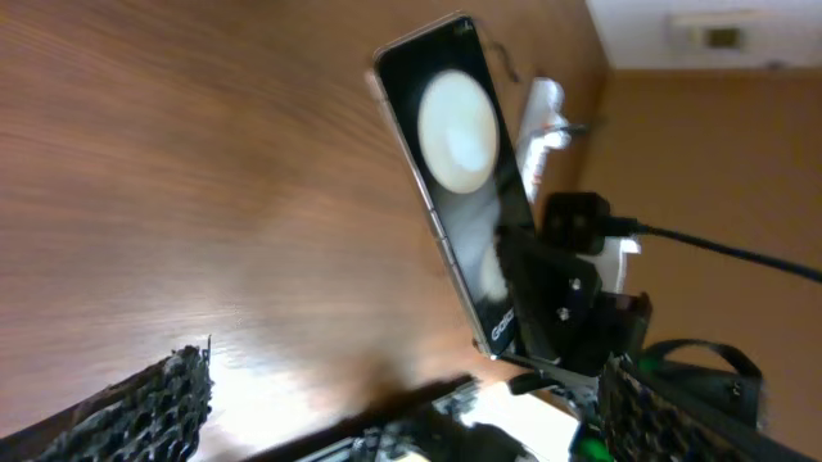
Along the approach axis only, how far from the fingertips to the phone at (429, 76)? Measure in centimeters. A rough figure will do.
about 12 centimeters
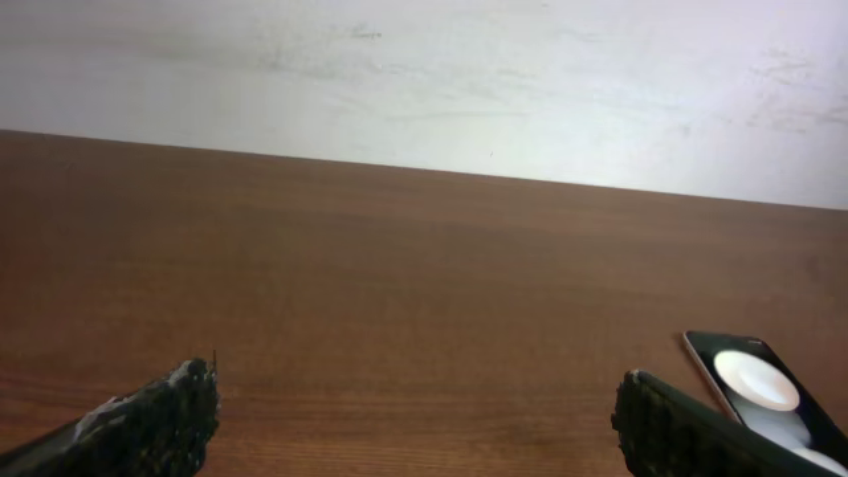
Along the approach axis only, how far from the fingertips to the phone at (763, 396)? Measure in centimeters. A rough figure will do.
about 16 centimeters
